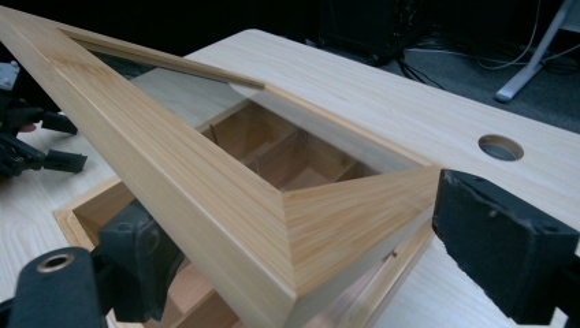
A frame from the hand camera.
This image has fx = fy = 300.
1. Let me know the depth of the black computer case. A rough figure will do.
1579 mm
